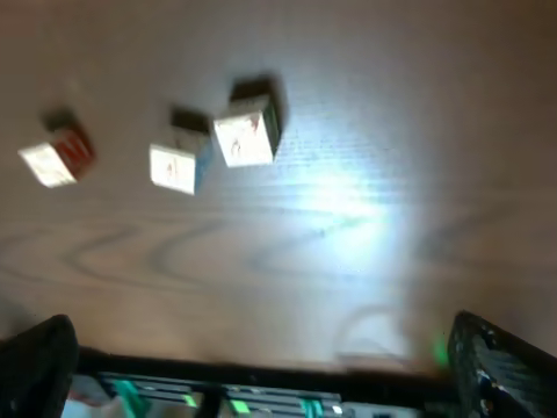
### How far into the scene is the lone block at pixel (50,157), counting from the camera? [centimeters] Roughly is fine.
25 cm

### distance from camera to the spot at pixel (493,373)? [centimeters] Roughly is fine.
8 cm

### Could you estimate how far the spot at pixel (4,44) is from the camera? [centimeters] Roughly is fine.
24 cm

